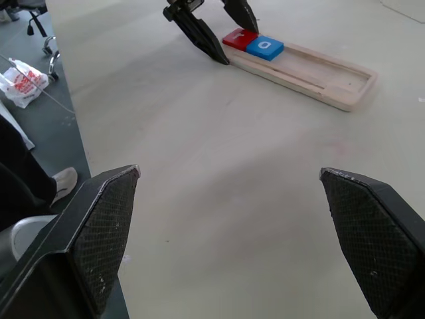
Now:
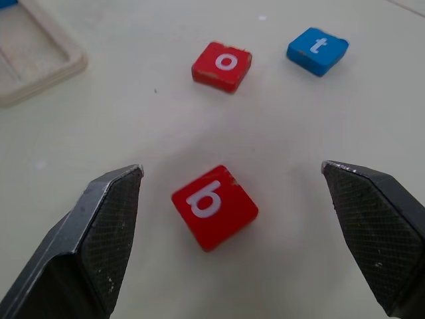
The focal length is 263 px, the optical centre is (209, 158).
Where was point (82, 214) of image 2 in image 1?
on the gripper
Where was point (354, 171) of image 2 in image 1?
on the gripper
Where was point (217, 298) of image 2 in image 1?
out of view
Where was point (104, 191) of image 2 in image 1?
on the gripper
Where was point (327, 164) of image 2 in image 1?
on the gripper
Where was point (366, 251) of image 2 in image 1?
on the gripper
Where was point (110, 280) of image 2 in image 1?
on the gripper
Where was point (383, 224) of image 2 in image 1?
on the gripper
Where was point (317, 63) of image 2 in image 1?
out of view
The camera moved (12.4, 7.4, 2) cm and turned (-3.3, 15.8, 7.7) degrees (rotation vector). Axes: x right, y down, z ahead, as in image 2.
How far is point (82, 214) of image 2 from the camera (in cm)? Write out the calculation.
Same point in image 1: it moves with the camera, so can't triangulate
Depth by eye ≈ 6.4 cm
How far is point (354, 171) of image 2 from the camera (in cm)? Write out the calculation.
Same point in image 1: it moves with the camera, so can't triangulate
Depth by eye ≈ 8.3 cm
